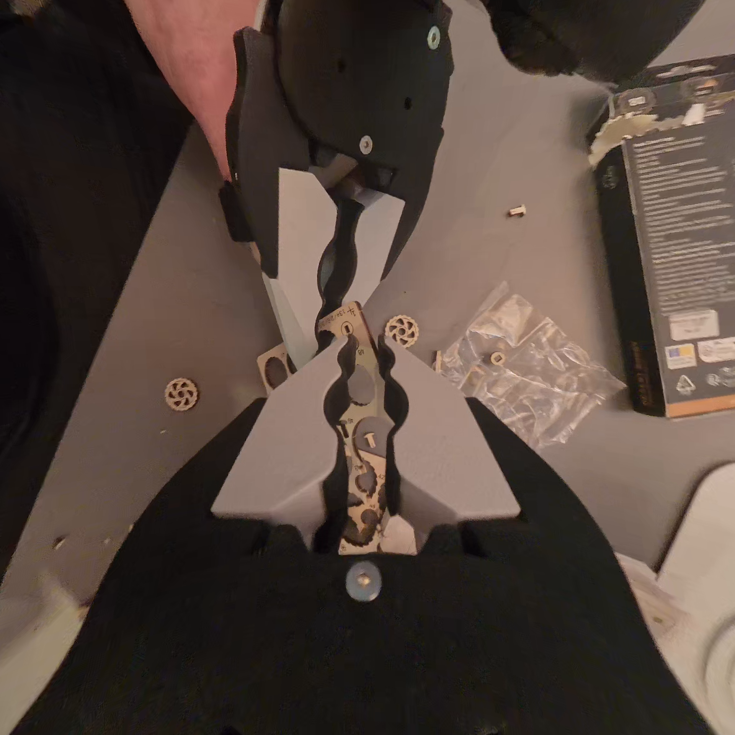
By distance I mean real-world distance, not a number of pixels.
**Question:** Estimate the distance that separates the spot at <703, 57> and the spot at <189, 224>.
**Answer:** 0.332 m

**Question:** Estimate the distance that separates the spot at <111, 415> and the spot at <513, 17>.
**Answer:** 0.271 m

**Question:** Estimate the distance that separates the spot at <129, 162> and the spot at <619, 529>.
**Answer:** 0.402 m

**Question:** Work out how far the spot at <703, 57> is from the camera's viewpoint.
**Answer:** 0.184 m

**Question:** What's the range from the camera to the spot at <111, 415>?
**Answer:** 0.209 m

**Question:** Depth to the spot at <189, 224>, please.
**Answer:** 0.206 m

